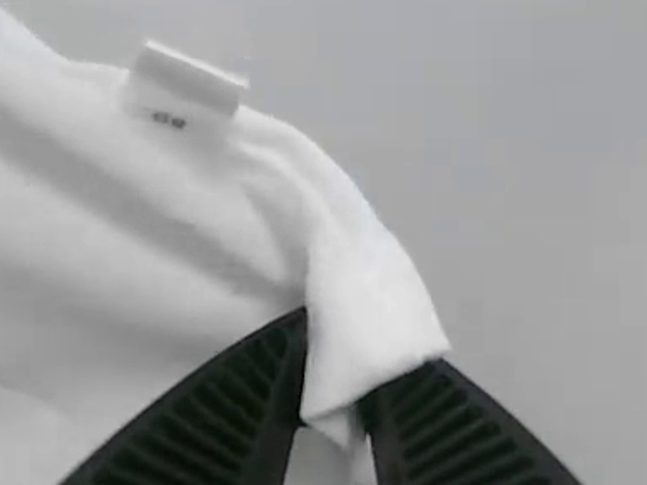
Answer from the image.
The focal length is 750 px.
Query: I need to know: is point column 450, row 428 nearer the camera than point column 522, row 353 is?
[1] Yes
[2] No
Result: 1
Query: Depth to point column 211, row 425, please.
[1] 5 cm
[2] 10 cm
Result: 2
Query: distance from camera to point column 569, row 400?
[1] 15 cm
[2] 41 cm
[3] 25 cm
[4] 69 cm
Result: 2
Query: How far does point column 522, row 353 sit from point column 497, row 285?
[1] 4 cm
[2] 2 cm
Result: 1
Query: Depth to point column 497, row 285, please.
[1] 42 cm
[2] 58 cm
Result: 1
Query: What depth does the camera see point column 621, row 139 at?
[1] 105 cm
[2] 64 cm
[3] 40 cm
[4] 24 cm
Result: 3
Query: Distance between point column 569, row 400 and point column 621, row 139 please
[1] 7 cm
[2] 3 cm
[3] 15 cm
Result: 3
